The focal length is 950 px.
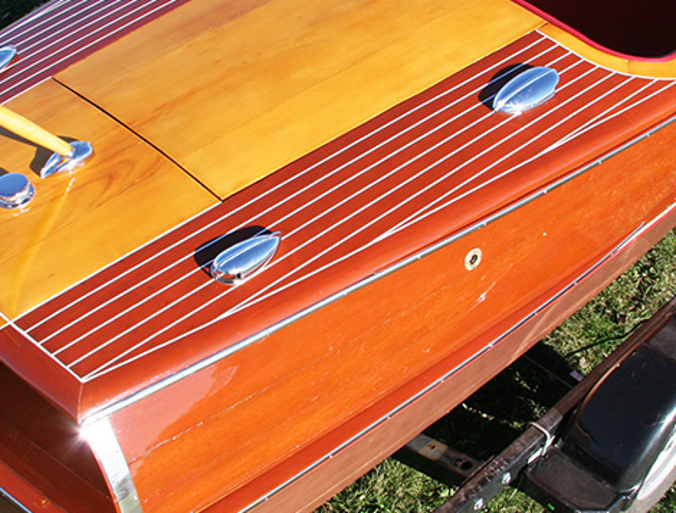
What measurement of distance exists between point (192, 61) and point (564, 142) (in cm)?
121

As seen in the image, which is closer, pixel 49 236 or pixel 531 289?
pixel 49 236

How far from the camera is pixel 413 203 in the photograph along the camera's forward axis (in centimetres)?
268

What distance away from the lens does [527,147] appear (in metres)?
2.84

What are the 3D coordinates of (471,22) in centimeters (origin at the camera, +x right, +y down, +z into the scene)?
(44, -78, 310)

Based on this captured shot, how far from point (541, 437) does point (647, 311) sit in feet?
4.39

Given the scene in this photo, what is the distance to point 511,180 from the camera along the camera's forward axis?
9.06ft

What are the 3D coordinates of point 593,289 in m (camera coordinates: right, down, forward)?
(0.94, 0.12, 3.46)

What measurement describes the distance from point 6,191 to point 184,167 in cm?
49

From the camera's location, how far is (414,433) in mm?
3012

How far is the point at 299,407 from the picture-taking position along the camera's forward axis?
2.60 meters

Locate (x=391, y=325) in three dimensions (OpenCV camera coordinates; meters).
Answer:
(0.15, 0.19, 2.71)

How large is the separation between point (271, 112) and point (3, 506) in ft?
4.32

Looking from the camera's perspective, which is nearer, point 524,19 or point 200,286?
point 200,286

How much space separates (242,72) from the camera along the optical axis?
2.97 metres

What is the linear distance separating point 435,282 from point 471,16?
97 cm

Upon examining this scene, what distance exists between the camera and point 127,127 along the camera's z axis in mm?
2829

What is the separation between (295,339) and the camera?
248 centimetres

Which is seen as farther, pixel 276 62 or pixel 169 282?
pixel 276 62

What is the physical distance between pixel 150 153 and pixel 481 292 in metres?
1.09

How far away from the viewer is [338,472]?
281cm
